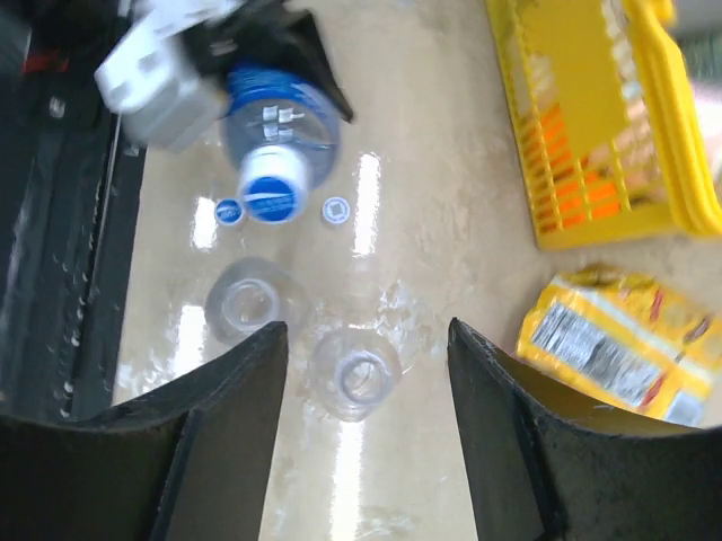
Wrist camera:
Suppose the bottle at 279,124 were placed in the yellow snack packet at 607,331's spot. Would it appear larger in the camera image than it does now?

no

Sweeping across the picture rightward, which of the yellow snack packet at 607,331 or the cap at 274,171 gets touched last?

the yellow snack packet

If the gripper traveled in a straight line from the camera to each object, which trip would be longer, the yellow snack packet at 607,331 or the cap at 274,171?

the yellow snack packet

Suppose the frame gets spun around a half turn. Would the cap at 274,171 then be to the right or left of the yellow snack packet at 607,331?

right

If only the gripper can be moved, which way, left or right, should it go in the camera image to line up with the bottle at 279,124?

left

